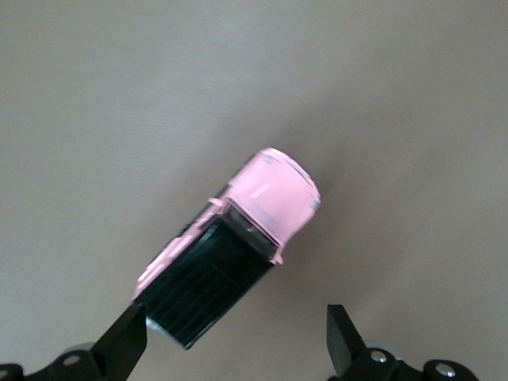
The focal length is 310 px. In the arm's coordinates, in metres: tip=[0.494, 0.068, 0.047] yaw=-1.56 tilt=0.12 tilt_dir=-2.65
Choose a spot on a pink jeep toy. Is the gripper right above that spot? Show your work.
Pink jeep toy: pixel (231, 257)
Going straight down, the gripper lands at: (237, 302)
Gap right in the image ≈ -0.003 m
Gap up in the image ≈ 0.026 m
Image right, in the arm's axes = (cos(yaw), sin(yaw)) = (cos(-1.56), sin(-1.56)) = (0.011, -1.000)
Image up, in the arm's axes = (-sin(yaw), cos(yaw)) = (1.000, 0.011)
Move = gap right × image right + gap up × image up = -0.003 × (0.011, -1.000) + 0.026 × (1.000, 0.011) = (0.026, 0.003) m
Goal = tip + move = (0.494, 0.068) + (0.026, 0.003) = (0.520, 0.071) m
Length of the move = √(0.026² + 0.003²) = 0.026 m
Lined up (within 0.02 m)? 0.026 ≥ 0.02, so no
